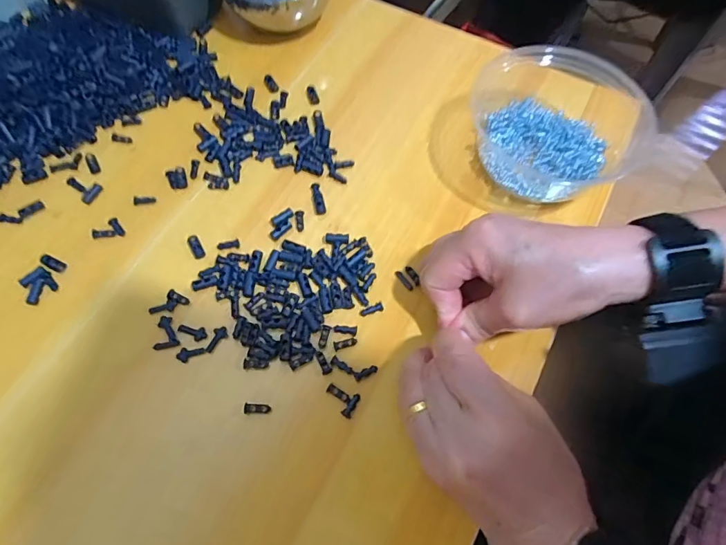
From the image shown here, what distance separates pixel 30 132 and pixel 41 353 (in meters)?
0.20

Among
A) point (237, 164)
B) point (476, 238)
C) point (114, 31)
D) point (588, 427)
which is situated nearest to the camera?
point (476, 238)

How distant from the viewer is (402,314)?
33.5cm

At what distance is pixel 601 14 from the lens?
1.20 m

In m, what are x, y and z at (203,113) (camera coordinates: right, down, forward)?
(-0.143, -0.142, 0.412)

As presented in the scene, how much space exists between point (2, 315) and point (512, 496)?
1.160 feet

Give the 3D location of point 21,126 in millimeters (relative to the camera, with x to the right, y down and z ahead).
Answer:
(-290, -124, 390)

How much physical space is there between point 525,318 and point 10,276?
0.36 meters

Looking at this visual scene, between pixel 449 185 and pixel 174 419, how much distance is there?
0.896 feet

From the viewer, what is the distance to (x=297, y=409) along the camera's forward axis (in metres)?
0.30

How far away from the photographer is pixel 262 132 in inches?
15.90

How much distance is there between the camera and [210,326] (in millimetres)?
328

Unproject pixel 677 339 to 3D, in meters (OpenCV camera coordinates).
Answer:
(0.174, 0.037, 0.255)

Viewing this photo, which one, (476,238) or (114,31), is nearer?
(476,238)

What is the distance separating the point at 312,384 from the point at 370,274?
9.1cm

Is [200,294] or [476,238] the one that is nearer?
[476,238]

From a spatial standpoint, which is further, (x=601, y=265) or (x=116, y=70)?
(x=116, y=70)

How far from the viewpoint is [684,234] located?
24.8 centimetres

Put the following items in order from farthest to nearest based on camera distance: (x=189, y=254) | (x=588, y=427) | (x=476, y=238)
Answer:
1. (x=189, y=254)
2. (x=588, y=427)
3. (x=476, y=238)

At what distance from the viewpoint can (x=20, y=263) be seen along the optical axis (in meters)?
0.35

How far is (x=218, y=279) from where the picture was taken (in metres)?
0.34

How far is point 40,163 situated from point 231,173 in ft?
0.53

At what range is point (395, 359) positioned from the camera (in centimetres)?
32.0
